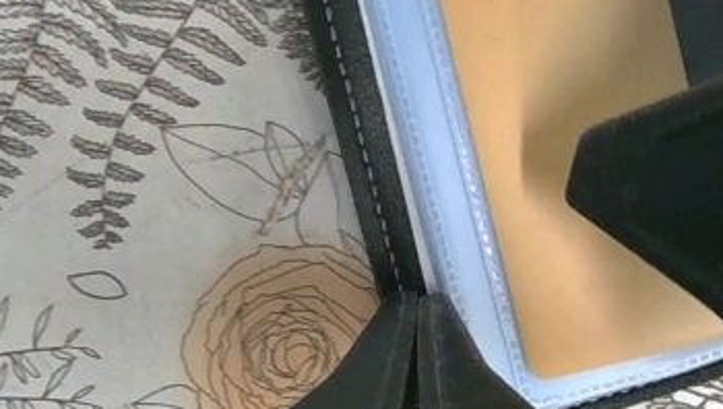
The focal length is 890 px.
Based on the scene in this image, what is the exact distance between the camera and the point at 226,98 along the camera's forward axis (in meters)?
0.150

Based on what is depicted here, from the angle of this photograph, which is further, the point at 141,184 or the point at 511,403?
the point at 141,184

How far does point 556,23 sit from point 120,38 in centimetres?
7.1

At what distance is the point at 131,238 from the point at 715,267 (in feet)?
0.304

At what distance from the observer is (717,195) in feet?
0.341

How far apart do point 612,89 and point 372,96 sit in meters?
0.039

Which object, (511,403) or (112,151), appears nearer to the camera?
(511,403)

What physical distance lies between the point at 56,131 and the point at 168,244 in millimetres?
26

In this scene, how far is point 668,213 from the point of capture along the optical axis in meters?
0.110

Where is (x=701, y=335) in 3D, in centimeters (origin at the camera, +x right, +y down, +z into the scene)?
(5.6, 2.2, 14.3)

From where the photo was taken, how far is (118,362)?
151mm

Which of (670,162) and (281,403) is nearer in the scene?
(670,162)

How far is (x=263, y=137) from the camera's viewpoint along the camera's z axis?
0.495 feet

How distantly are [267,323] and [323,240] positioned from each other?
1.7 cm

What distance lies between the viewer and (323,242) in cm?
15.2

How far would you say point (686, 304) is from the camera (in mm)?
142

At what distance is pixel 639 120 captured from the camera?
109mm

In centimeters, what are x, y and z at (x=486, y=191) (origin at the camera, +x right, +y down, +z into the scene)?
(2.0, -0.2, 14.2)

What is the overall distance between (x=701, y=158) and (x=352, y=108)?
62mm

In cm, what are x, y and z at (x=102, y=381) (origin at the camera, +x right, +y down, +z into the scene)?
(-4.3, 2.9, 15.1)

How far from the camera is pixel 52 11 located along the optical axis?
148 millimetres
